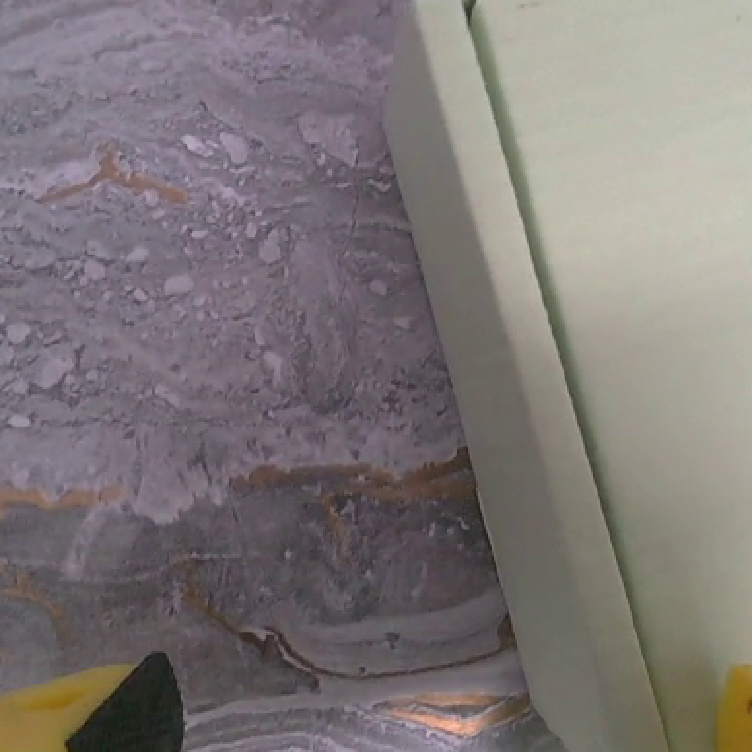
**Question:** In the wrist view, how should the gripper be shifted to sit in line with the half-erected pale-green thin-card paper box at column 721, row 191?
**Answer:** 3.5 centimetres right; 5.7 centimetres up.

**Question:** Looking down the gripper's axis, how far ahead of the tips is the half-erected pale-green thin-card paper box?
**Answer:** ~2.9 centimetres.

